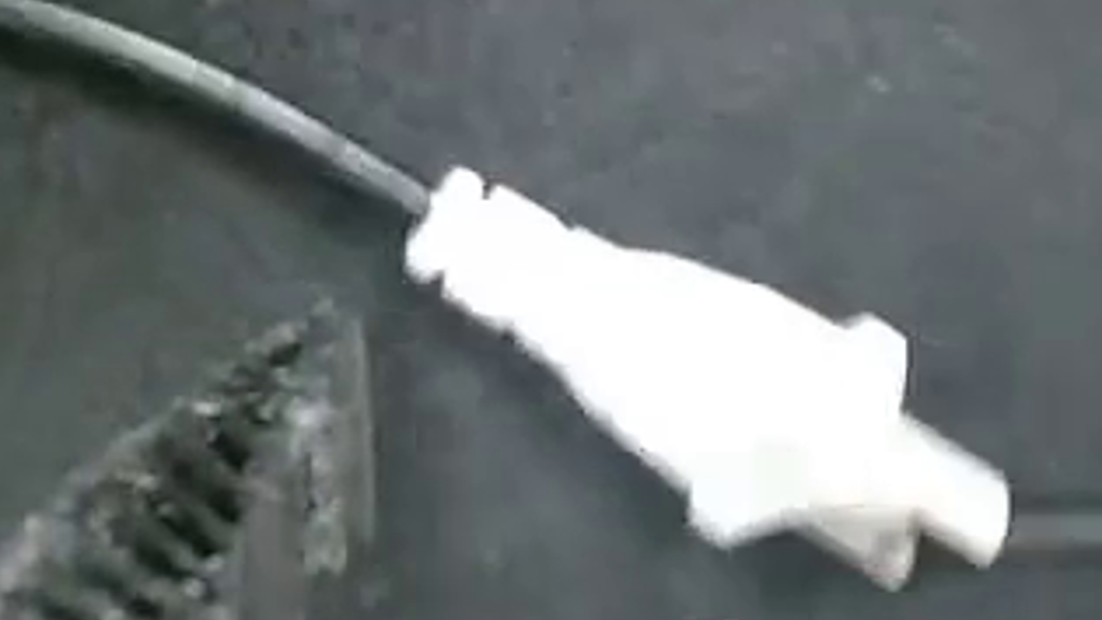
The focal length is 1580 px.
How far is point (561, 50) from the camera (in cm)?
14.4
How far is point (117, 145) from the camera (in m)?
0.13
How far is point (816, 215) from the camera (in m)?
0.15
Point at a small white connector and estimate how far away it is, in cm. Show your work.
Location: (757, 401)
Edges: (673, 483), (745, 282)
Size in the image = √((745 - 673)² + (483 - 282)²) = 214 px
True size ≈ 2.0 cm
Distance from the camera = focal length × true size / size in the image = 1580 × 2.0 / 214 = 14.8 cm
